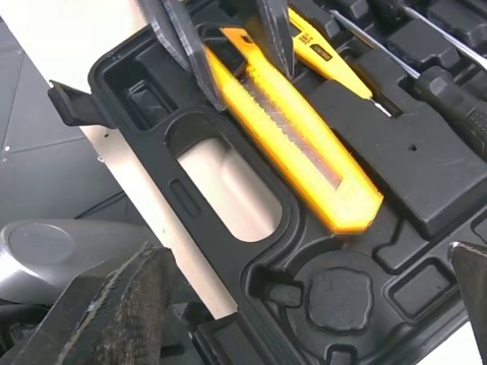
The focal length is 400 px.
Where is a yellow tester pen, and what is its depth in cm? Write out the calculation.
Position in the image: (266, 104)
Edge pixels: (265, 152), (314, 111)
Size in pixels = sqrt((314 - 265)^2 + (152 - 111)^2) = 64 px
Physical size: about 2.9 cm
Depth = focal length * physical size / size in pixels = 400 * 2.9 / 64 = 18.1 cm
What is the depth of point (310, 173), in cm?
16.8
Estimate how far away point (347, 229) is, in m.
0.16
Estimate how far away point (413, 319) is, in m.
0.16
